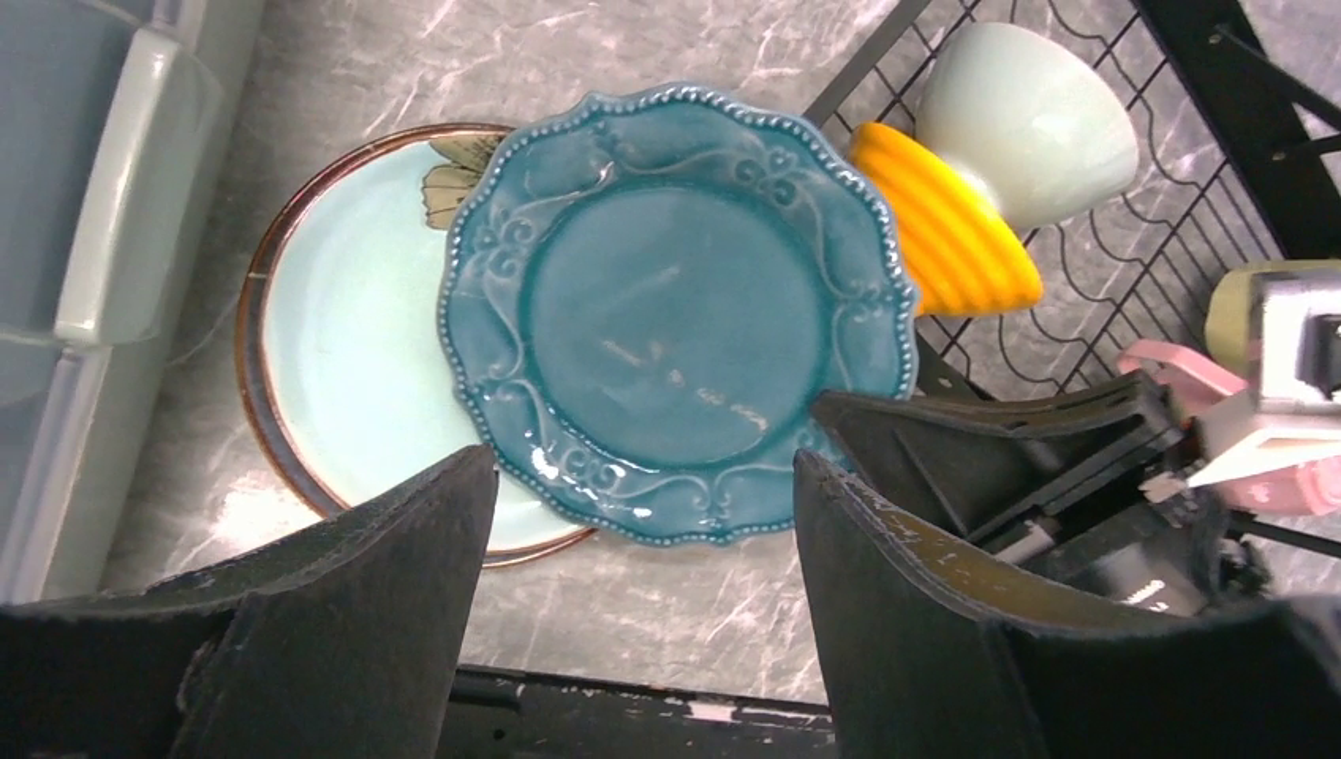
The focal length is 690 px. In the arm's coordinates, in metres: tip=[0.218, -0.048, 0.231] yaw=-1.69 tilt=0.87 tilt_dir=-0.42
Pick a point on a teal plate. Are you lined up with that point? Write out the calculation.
Teal plate: pixel (677, 285)
Going straight down, the gripper lands at: (527, 396)
Error right in the image ≈ 0.059 m
Error up in the image ≈ 0.050 m
Image right, in the arm's axes = (cos(yaw), sin(yaw)) = (cos(-1.69), sin(-1.69)) = (-0.119, -0.993)
Image up, in the arm's axes = (-sin(yaw), cos(yaw)) = (0.993, -0.119)
Move = error right · image right + error up · image up = 0.059 · (-0.119, -0.993) + 0.050 · (0.993, -0.119) = (0.043, -0.065) m
Goal = tip + move = (0.218, -0.048) + (0.043, -0.065) = (0.261, -0.113) m
Length of the move = √(0.043² + (-0.065)²) = 0.078 m
Lined up (within 0.02 m)? 0.078 ≥ 0.02, so no
